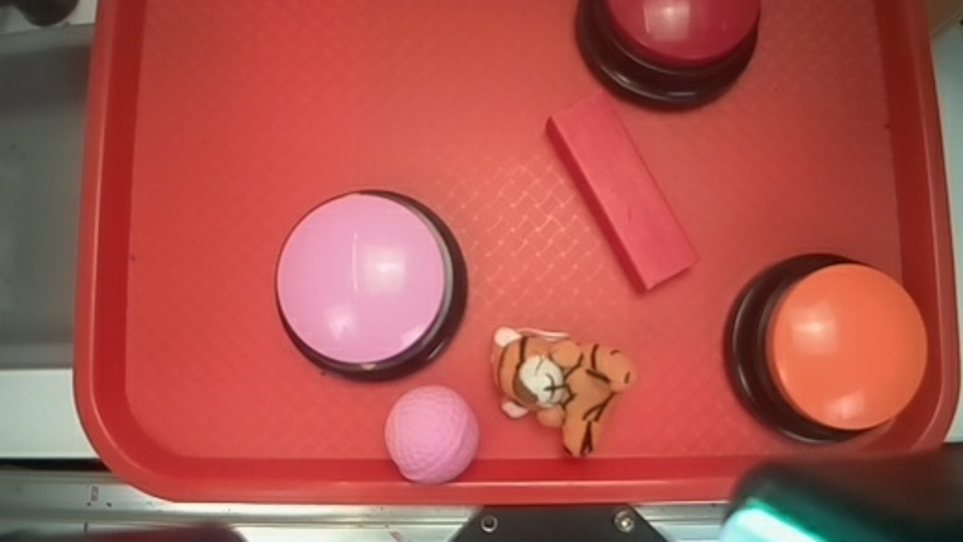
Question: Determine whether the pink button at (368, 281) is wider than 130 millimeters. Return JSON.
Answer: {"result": false}

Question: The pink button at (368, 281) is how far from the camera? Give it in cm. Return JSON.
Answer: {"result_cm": 25.2}

